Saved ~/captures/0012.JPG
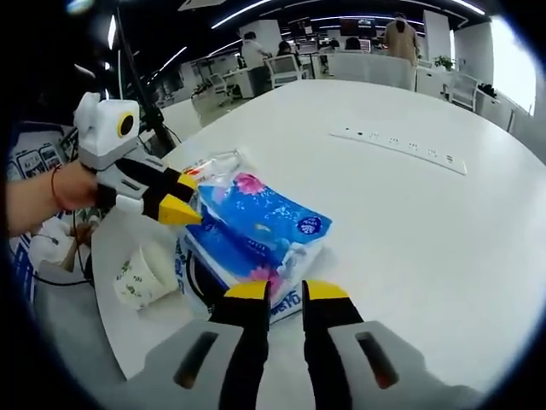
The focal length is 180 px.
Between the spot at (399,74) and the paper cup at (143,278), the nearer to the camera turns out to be the paper cup at (143,278).
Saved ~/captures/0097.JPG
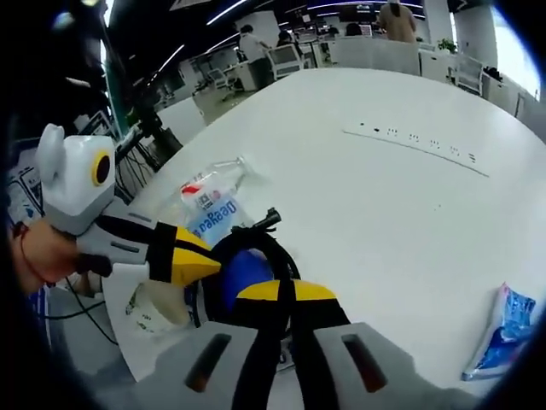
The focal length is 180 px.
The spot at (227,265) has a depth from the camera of 150 mm.
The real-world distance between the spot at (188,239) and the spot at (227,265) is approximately 43 mm.
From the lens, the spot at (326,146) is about 280 mm away.
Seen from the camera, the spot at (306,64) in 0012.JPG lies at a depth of 2736 mm.
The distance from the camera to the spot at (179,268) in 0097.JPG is 114 mm.
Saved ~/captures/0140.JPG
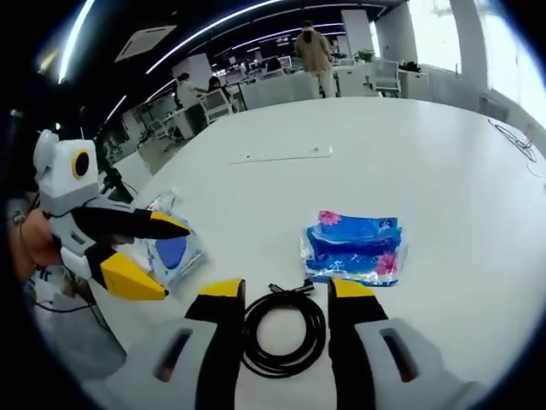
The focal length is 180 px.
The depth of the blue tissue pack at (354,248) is 212 mm.
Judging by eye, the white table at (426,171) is 297 mm from the camera.
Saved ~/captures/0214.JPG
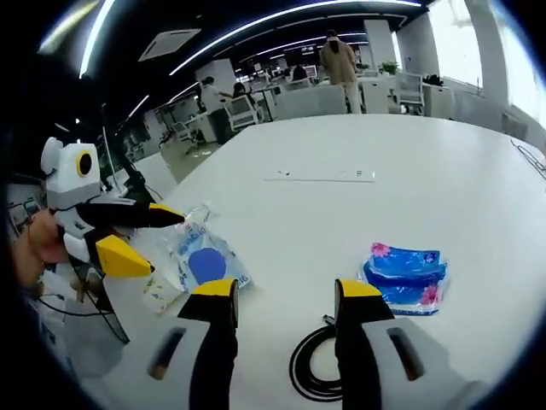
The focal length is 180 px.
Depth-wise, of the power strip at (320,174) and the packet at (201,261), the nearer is the packet.
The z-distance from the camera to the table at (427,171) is 357 mm.
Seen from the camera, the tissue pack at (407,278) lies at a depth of 182 mm.
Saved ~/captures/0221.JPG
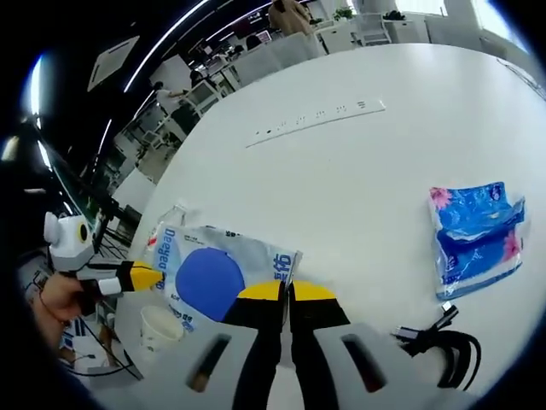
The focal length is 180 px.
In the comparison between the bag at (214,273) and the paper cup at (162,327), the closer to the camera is the bag.
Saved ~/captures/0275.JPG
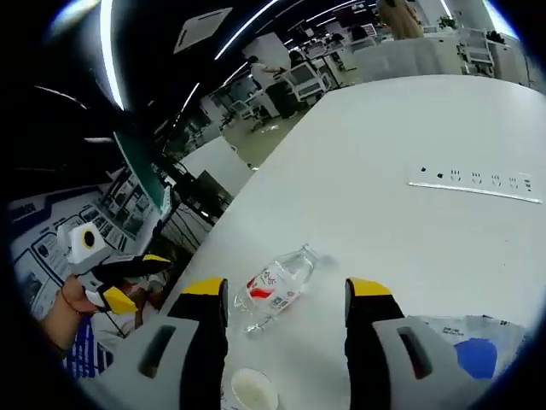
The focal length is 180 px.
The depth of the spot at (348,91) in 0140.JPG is 2413 mm.
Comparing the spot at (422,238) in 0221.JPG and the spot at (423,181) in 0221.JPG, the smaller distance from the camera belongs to the spot at (422,238) in 0221.JPG.
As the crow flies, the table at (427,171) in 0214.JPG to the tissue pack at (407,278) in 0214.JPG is 331 mm.
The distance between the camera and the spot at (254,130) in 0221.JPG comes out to 404 mm.
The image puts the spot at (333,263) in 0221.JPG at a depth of 165 mm.
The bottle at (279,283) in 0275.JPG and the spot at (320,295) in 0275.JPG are 61 mm apart.
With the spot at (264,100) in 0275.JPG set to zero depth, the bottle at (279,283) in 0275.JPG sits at -3632 mm.
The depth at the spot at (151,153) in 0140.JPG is 3851 mm.
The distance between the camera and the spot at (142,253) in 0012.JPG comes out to 145 mm.
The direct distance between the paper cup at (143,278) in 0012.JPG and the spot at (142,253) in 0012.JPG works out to 28 mm.
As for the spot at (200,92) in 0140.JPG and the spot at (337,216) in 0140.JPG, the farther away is the spot at (200,92) in 0140.JPG.
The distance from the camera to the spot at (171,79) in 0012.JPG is 3648 mm.
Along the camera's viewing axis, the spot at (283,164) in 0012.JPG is 297 mm out.
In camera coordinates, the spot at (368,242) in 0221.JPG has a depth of 160 mm.
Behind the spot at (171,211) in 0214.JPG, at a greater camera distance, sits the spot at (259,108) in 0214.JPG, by 2726 mm.
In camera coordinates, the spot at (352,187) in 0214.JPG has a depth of 393 mm.
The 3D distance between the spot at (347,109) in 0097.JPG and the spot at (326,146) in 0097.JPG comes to 151 mm.
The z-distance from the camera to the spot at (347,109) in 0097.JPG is 350 mm.
